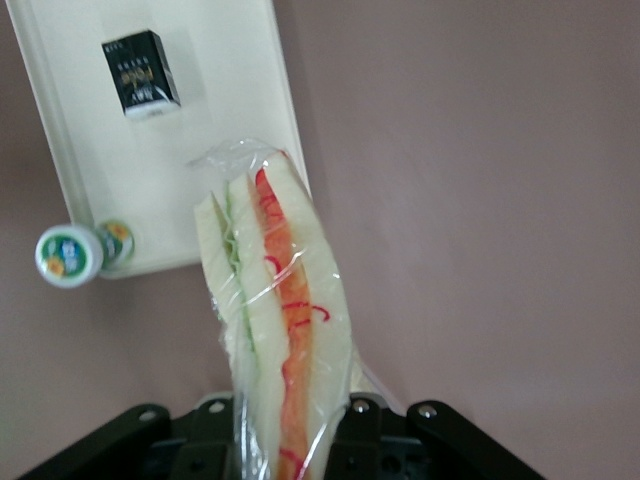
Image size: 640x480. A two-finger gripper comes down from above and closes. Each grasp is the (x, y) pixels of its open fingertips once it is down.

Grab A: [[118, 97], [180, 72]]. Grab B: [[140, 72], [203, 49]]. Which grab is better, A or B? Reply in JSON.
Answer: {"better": "A", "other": "finger_hits_object"}

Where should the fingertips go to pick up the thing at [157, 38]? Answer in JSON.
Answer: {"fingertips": [[113, 98], [181, 58]]}

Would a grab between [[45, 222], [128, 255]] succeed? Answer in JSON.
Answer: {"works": true}

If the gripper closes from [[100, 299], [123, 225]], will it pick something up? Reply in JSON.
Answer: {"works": false, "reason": "slips"}

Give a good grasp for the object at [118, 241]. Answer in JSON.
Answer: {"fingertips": [[68, 214], [97, 287]]}

